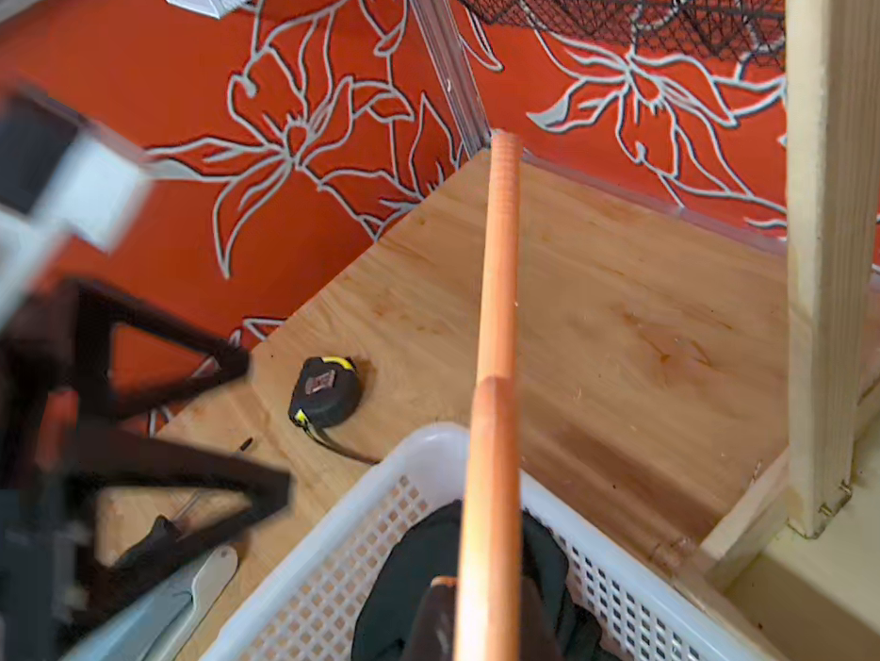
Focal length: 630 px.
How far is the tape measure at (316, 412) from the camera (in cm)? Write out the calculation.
Actual size ≈ 7.2 cm
Opposite edges: (288, 416), (358, 408)
Size in pixels = √((358 − 288)² + (416 − 408)²) = 70 px
Distance = focal length × actual size ÷ size in pixels = 630 × 7.2 ÷ 70 = 64.8 cm
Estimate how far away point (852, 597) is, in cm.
41.0
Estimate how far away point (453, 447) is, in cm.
47.8
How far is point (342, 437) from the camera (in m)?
0.65
